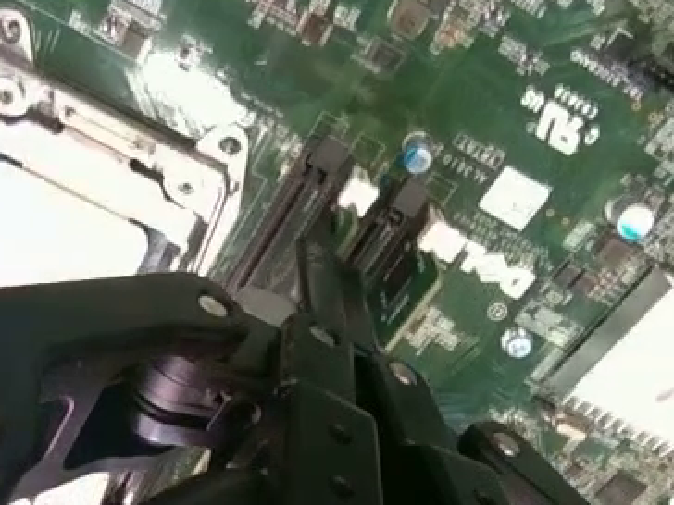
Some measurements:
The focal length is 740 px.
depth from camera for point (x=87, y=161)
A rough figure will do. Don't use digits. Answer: Seventeen centimetres.
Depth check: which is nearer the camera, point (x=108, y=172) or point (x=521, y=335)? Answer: Point (x=108, y=172).
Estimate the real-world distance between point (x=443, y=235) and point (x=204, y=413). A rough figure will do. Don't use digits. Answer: Seven centimetres.
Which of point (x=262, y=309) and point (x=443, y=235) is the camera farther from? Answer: Point (x=443, y=235).
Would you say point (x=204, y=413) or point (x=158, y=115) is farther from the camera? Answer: Point (x=158, y=115).
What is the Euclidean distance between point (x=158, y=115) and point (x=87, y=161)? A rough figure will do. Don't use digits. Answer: Two centimetres.
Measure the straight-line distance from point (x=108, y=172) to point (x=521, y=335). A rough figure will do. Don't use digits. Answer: Twelve centimetres.
